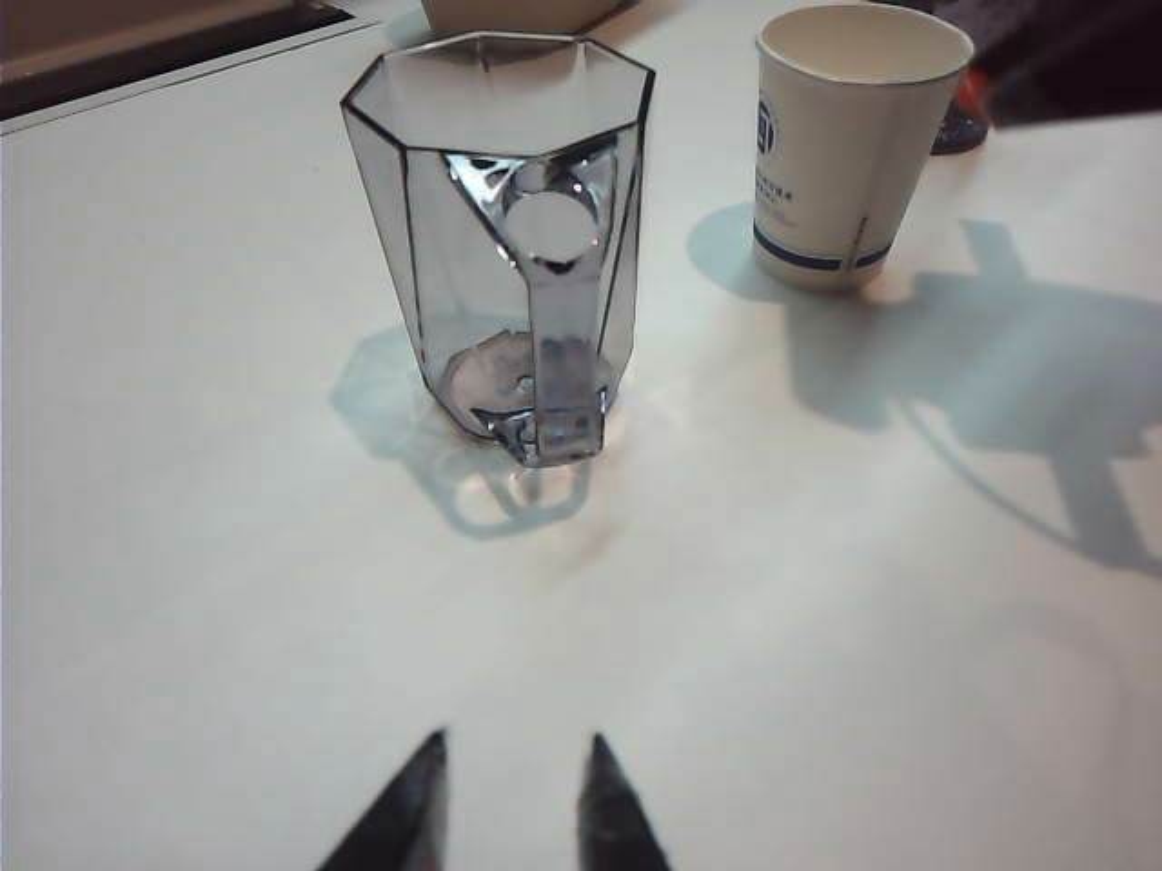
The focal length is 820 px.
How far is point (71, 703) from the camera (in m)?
0.201
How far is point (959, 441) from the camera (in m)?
0.266
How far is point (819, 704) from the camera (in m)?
0.202
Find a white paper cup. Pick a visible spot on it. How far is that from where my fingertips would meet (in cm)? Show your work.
Where the fingertips would meet: at (515, 767), depth ≈ 9.5 cm
White paper cup: at (821, 107), depth ≈ 26.5 cm
Ahead = object depth − fingertip depth = 26.5 − 9.5 = 17.0 cm
Right of the fingertips ≈ 8.1 cm
Down from the fingertips ≈ -14.4 cm
Straight-line distance = √(ahead² + right² + down²) = √(17.0² + 8.1² + (-14.4)²) = 23.7 cm
